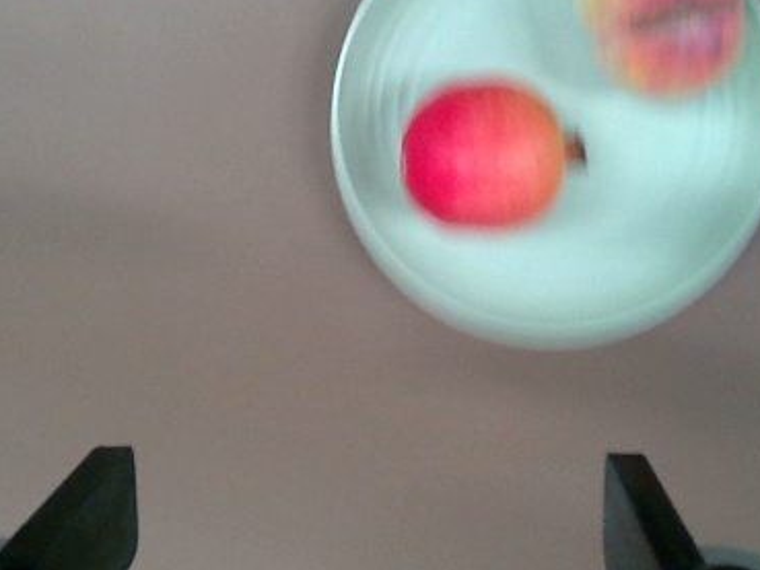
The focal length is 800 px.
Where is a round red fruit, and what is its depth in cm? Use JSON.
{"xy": [480, 153], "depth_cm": 36.4}
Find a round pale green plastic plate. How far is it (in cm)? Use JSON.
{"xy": [445, 270], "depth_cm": 42.7}
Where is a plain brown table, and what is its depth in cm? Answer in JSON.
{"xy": [15, 54], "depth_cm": 42.7}
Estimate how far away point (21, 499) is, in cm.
46.8
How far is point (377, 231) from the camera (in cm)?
41.7
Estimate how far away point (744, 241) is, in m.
0.43
